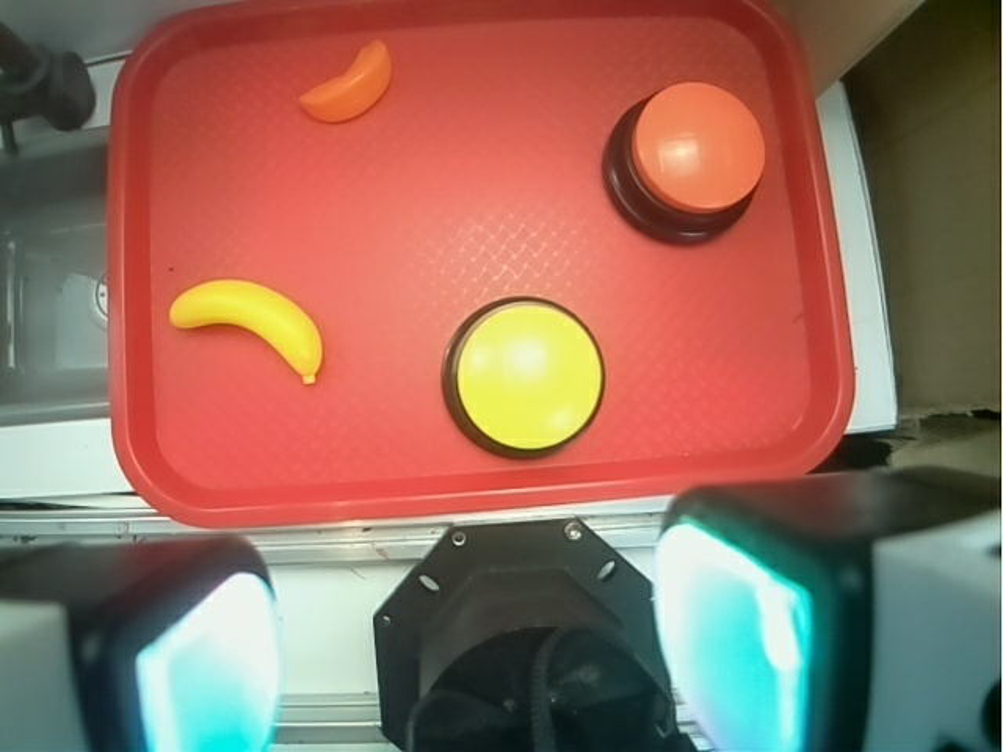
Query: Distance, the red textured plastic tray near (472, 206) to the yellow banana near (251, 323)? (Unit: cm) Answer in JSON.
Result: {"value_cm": 13.9}
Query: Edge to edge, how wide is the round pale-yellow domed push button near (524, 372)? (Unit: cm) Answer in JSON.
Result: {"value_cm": 8.3}
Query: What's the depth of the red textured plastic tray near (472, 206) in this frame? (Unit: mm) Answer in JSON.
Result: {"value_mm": 296}
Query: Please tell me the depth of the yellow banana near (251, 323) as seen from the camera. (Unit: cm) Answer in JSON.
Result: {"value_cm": 27.4}
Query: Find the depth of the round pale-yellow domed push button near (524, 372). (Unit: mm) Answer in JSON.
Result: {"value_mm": 261}
